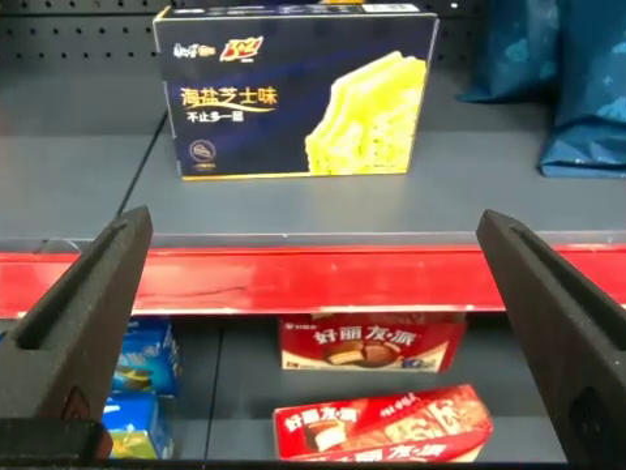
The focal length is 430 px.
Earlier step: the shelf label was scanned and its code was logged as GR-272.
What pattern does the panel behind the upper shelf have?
It has rows of small round holes.
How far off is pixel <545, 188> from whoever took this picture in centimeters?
31.9 cm
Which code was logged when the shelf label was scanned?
GR-272
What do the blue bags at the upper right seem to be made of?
Thin plastic or foil film
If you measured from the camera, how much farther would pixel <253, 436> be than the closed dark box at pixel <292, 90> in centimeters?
26.5 cm
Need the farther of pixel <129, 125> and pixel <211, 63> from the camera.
pixel <129, 125>
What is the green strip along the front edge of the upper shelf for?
The strip is red, not green.
